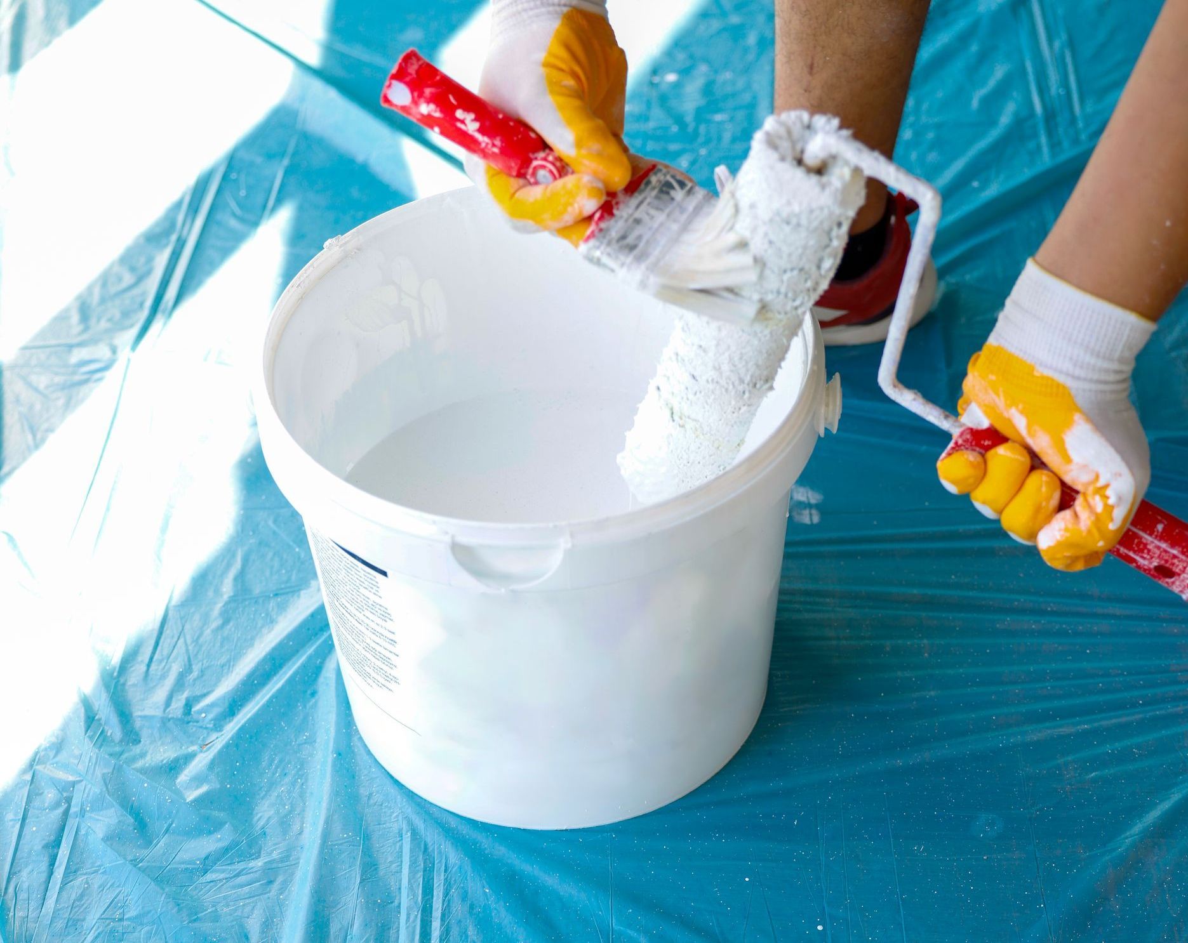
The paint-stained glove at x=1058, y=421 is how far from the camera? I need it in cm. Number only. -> 90.0
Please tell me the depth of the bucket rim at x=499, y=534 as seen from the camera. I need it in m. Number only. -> 0.864
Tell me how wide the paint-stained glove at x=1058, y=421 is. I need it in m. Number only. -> 0.089
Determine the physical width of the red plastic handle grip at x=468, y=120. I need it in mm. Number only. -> 25
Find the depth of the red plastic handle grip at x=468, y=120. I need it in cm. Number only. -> 84.0
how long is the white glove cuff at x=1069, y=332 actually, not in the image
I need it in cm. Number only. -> 7.2
